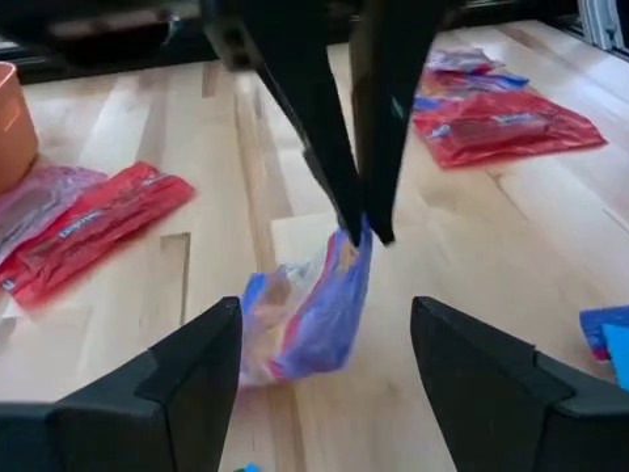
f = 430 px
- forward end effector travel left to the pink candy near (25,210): 14.6 cm.
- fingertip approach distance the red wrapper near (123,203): 14.1 cm.
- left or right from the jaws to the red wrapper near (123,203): Left.
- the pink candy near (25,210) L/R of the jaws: Left.
